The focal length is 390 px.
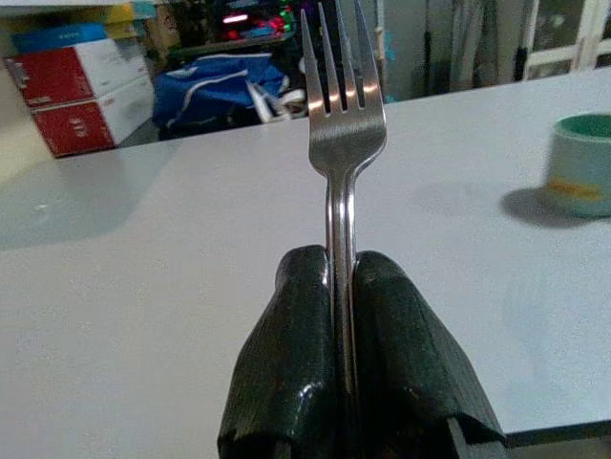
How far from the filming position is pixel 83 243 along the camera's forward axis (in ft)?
1.533

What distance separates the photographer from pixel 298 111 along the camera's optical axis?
2.983 ft

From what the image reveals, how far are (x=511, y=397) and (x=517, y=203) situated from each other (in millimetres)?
237

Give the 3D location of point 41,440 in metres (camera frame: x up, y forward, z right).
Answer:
(-0.135, 0.248, -0.172)

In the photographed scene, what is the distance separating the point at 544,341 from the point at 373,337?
249mm

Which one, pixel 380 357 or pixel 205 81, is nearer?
pixel 380 357

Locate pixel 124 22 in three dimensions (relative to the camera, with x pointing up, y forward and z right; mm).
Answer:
(470, 876, -421)

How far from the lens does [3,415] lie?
26.9 cm

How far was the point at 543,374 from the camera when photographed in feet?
0.789

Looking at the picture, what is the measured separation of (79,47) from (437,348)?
0.932 m

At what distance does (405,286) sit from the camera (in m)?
0.075

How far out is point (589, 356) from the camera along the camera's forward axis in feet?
0.811

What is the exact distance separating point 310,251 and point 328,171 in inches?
1.33

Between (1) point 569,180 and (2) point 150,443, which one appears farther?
(1) point 569,180

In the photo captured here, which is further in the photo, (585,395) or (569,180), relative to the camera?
(569,180)

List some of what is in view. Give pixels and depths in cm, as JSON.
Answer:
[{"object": "metal fork", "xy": [342, 124], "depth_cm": 12.3}]

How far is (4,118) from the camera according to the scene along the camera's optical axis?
74.0 cm

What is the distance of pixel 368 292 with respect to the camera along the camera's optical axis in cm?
7.6
